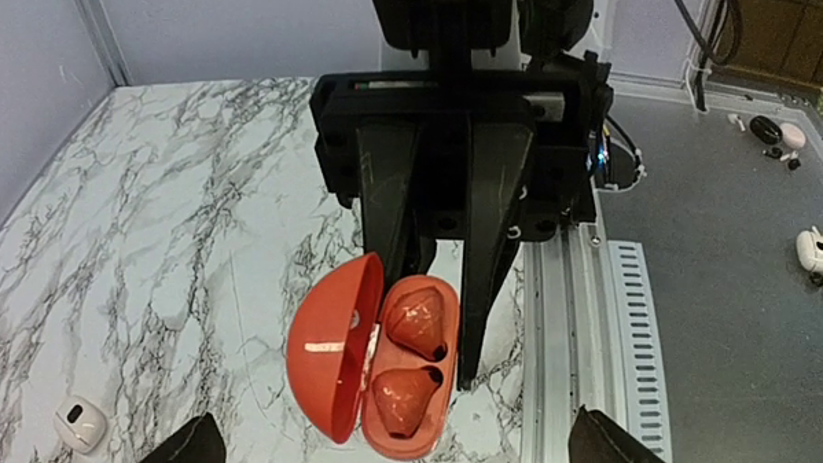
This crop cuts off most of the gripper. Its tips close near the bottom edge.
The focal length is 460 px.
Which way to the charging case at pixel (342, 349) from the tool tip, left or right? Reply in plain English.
The side of the gripper that the charging case at pixel (342, 349) is on is the left.
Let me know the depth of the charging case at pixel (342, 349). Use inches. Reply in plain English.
The charging case at pixel (342, 349) is at a depth of 3.8 inches.
